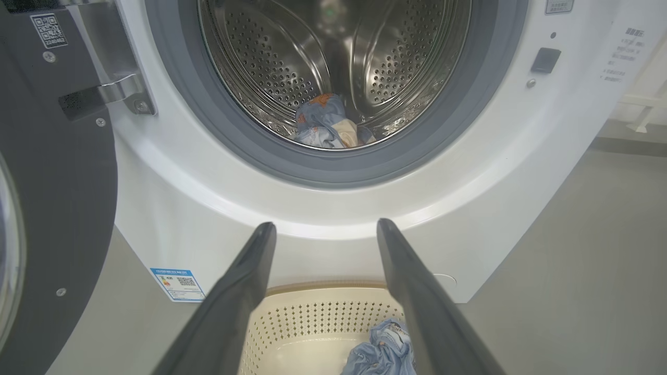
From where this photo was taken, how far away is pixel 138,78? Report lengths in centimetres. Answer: 22.8
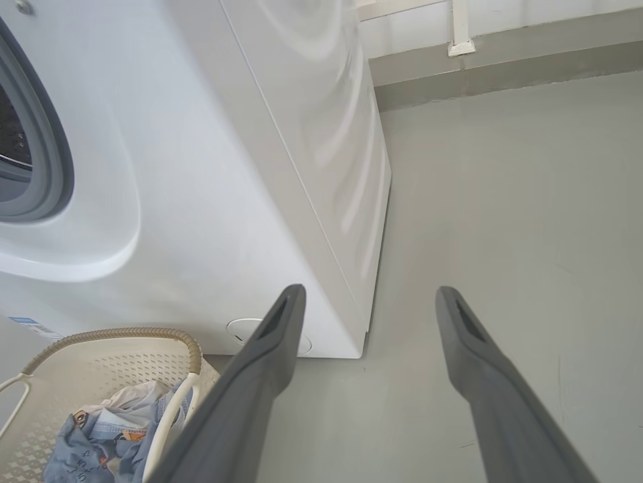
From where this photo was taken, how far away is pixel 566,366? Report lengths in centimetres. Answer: 34.1
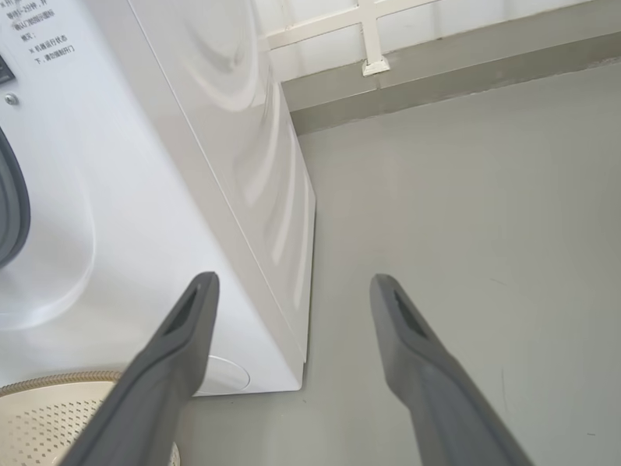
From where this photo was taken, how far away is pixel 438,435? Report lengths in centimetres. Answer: 6.7
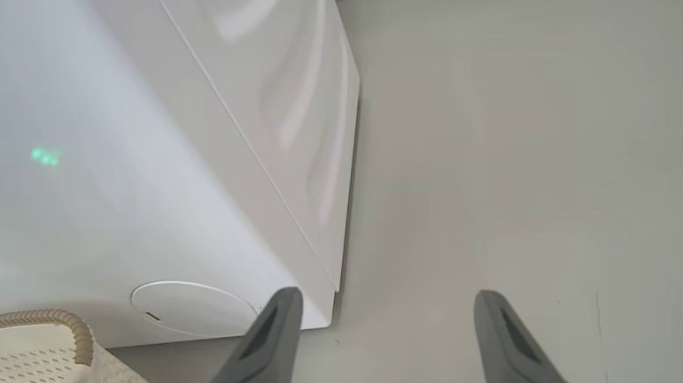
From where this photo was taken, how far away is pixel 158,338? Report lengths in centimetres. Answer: 43.7
